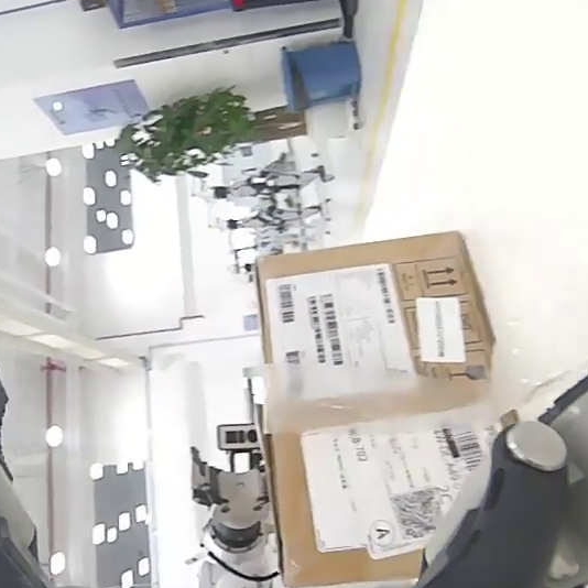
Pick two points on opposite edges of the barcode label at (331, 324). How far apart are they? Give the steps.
Actual size ≈ 5.0 cm
Edges: (327, 296), (337, 365)
Apparent size = √((337 - 327)² + (365 - 296)²) = 70 px
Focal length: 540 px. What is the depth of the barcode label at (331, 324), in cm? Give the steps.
Distance = focal length · actual size / apparent size = 540 · 5.0 / 70 = 38.6 cm
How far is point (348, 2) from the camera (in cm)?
335.9
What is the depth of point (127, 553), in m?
5.644
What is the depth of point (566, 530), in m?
0.080
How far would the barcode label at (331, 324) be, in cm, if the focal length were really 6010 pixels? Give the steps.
Distance = focal length · actual size / apparent size = 6010 · 5.0 / 70 = 429.3 cm
